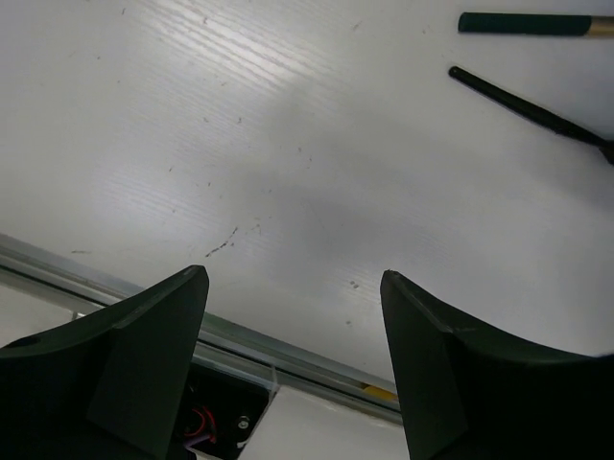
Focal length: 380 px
Is the point at (x=62, y=438) located more distant from the camera compared to the point at (x=318, y=51)? Yes or no? -> no
Quick one: depth of the point at (x=206, y=242)? -> Looks like 32.5 centimeters.
How much larger is the depth of the point at (x=380, y=157) than that of the point at (x=40, y=418)? -> The point at (x=380, y=157) is farther by 24.5 centimeters.
